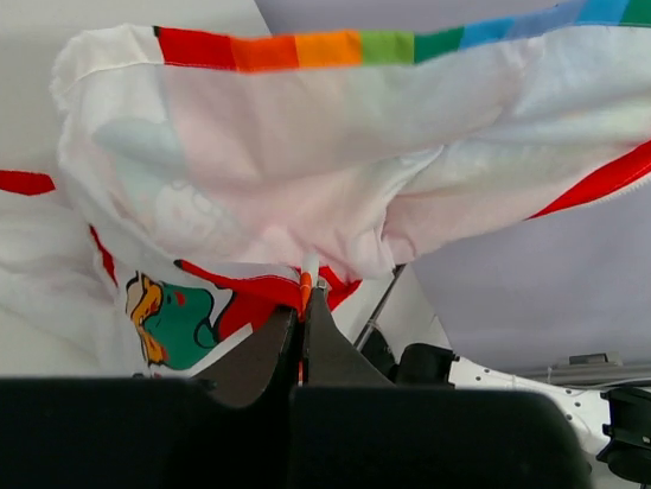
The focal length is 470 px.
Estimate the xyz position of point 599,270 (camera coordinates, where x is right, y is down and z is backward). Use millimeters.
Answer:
(445, 41, -750)

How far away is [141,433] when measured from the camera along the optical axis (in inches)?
1.23

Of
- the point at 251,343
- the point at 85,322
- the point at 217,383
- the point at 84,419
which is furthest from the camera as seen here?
the point at 85,322

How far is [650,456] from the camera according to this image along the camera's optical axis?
0.50 meters

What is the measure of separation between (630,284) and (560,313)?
0.410 ft

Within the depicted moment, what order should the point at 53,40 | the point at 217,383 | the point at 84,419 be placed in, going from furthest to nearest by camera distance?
the point at 53,40
the point at 217,383
the point at 84,419

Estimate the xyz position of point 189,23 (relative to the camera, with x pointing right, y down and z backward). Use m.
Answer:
(-0.178, -0.290, -0.600)

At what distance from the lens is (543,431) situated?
0.103ft

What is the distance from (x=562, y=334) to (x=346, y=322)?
1.370 ft

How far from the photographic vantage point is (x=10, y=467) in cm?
3.0

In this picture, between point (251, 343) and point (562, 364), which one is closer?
point (251, 343)

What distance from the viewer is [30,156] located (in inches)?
16.12

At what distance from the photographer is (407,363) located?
0.63 m

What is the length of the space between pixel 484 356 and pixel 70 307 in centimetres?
85.0

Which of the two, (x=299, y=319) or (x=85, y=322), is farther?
(x=85, y=322)

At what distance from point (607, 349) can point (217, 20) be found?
84.3 cm

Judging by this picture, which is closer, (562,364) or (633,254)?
(633,254)

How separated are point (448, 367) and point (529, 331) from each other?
34.2 cm

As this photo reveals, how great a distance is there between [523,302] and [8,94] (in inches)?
32.06

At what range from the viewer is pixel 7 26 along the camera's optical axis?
1.374ft

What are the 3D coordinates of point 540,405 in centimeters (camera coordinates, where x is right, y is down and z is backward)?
(1.5, 1.1, -3.3)

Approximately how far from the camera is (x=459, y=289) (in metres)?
0.89

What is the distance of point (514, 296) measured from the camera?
846mm
